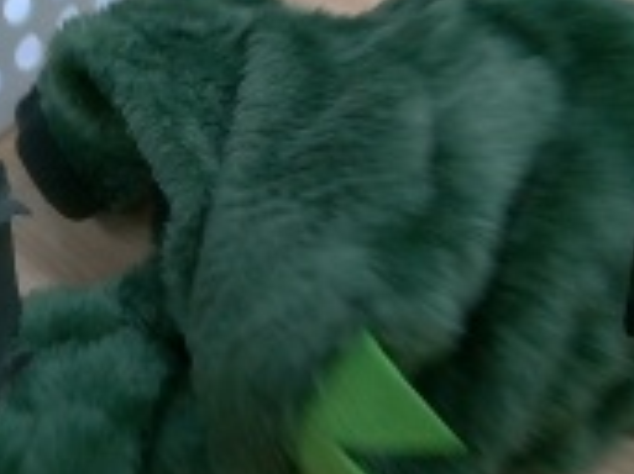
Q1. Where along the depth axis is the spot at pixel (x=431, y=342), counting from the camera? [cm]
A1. 12.8 cm

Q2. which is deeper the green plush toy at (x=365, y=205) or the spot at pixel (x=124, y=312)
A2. The spot at pixel (x=124, y=312)

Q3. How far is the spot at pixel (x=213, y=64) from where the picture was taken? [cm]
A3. 16.3 cm

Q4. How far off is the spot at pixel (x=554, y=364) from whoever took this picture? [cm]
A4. 14.2 cm

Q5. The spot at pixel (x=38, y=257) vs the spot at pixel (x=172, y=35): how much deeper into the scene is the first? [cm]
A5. 2.7 cm

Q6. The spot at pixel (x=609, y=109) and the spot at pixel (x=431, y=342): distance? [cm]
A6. 6.2 cm

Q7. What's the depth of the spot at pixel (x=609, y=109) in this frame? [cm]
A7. 15.6 cm

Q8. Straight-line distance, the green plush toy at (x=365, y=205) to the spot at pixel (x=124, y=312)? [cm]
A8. 6.6 cm

